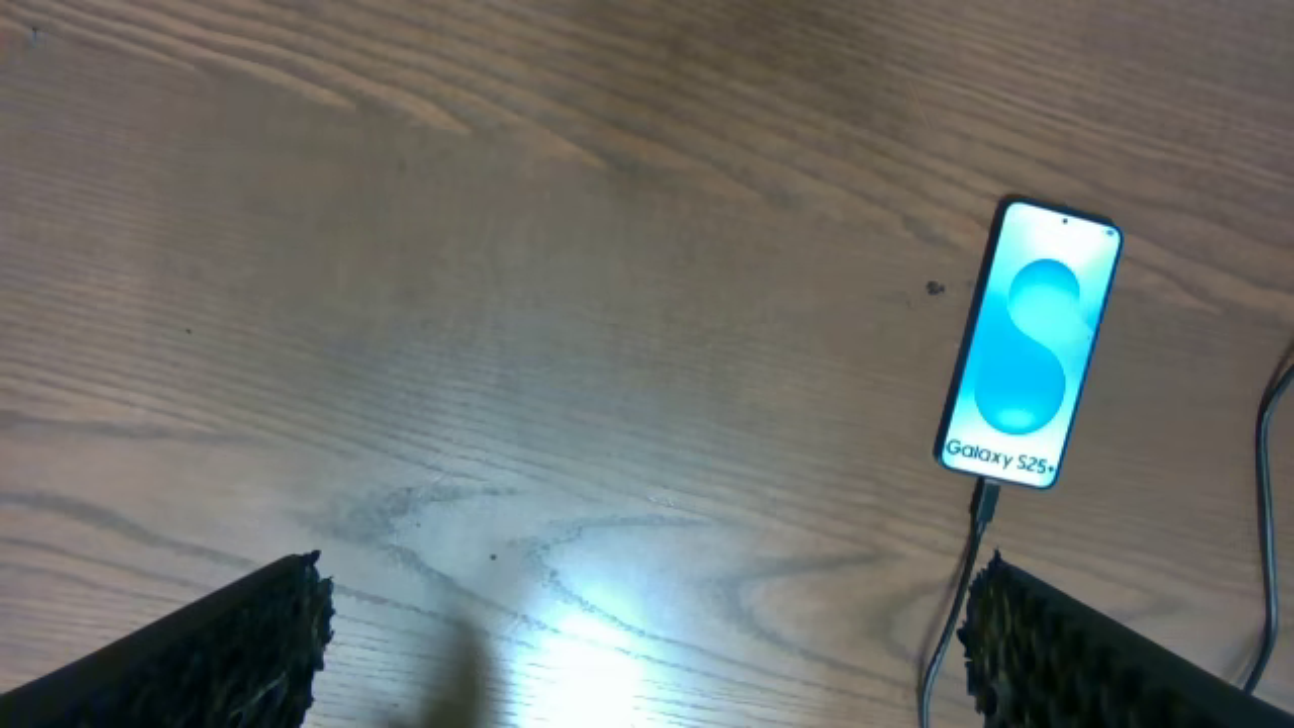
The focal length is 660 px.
Measure the width of the phone @ <1054, 251> from the image.
7.5 centimetres.
Compute the depth of the phone @ <1054, 251> in camera coordinates.
37.2 centimetres.
length the phone @ <1054, 251> please
16.1 centimetres.
